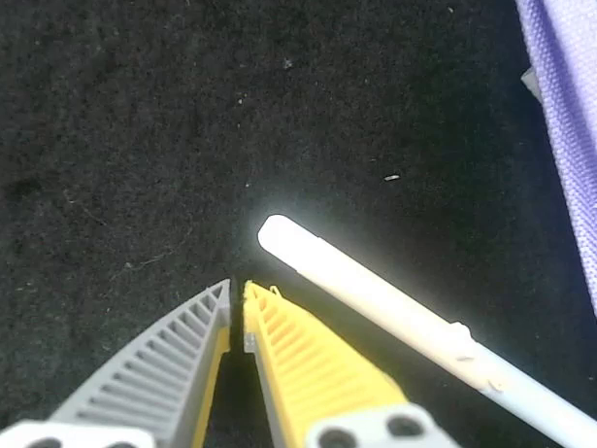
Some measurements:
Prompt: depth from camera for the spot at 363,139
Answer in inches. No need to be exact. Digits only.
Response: 6

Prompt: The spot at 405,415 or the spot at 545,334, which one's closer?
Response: spot at 405,415

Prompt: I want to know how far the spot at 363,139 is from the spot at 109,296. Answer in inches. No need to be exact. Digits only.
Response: 4

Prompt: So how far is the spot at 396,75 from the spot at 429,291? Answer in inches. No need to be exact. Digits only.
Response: 3

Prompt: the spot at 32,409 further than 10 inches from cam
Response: no

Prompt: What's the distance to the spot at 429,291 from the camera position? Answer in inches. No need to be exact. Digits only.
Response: 6

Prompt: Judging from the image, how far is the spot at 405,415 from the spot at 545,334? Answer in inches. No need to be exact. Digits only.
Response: 4

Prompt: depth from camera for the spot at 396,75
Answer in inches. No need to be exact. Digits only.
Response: 6

